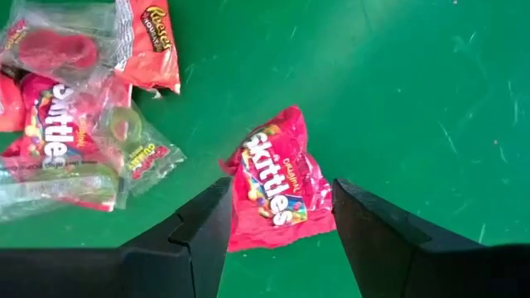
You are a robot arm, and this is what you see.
Prompt: Which way, and how far, should the hand shift sideways to be centered on the red candy packet at <147, 66> in mm? A rough figure will do.
Response: Left by 80 mm.

Prompt: How far is the red candy packet at <147, 66> beyond where the jaws currently end, along the gripper axis in mm? A rough figure will do.
Response: Roughly 71 mm.

